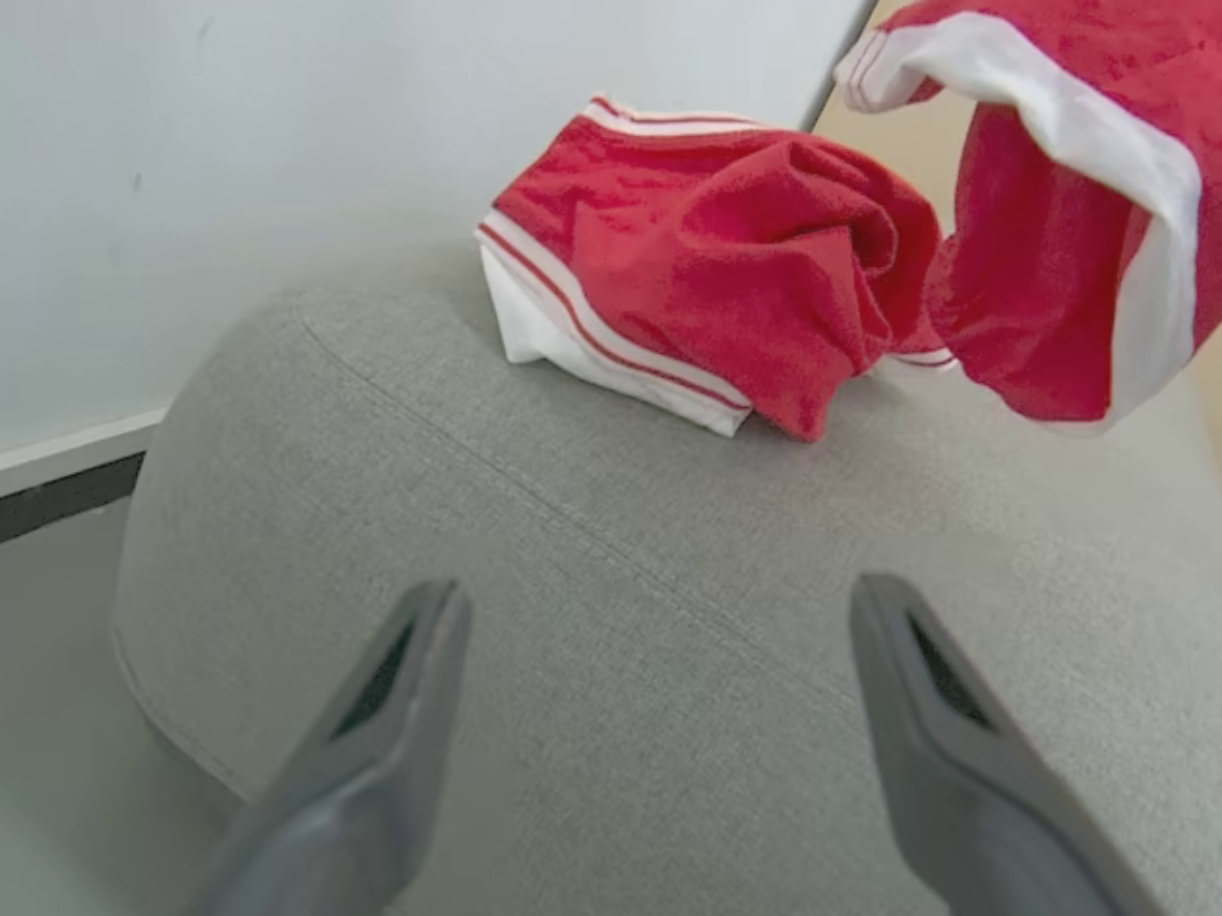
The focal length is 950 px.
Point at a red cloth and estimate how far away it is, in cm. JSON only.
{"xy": [711, 229], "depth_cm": 37.8}
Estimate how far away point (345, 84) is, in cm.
67.4
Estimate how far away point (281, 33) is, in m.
0.602
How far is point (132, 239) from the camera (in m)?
0.598
